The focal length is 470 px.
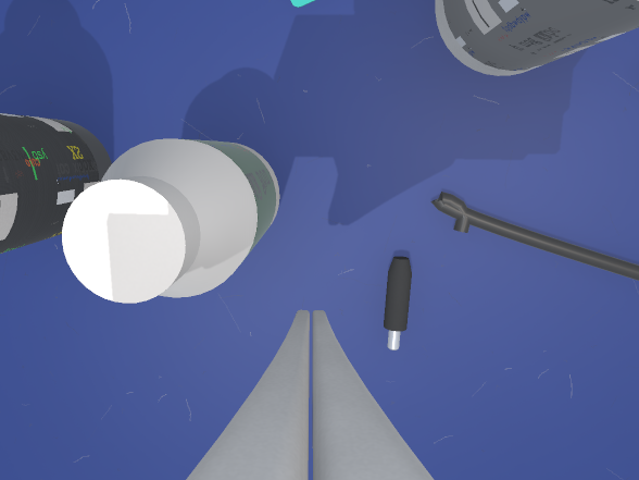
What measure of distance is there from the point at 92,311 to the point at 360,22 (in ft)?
0.622

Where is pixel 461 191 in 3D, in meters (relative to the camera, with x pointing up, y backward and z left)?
(0.023, -0.220, -0.065)

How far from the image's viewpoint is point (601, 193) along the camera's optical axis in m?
0.218

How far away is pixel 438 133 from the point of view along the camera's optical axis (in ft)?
0.706

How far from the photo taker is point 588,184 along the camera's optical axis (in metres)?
0.218

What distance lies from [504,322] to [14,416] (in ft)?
0.851

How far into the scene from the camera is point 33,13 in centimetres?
20.9

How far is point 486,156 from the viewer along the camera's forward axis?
0.710ft

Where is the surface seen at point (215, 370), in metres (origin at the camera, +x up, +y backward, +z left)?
(-0.067, -0.240, 0.053)

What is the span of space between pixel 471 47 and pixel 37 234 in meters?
0.183

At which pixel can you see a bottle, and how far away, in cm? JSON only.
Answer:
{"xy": [170, 219], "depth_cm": 10.9}

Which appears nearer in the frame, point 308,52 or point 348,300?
point 308,52

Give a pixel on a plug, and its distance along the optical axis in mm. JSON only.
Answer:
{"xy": [397, 299], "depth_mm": 219}

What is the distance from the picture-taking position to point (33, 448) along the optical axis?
25.2cm

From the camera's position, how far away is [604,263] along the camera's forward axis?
0.715 feet

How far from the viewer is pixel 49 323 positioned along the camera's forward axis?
0.779 feet

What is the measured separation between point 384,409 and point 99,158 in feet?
0.604
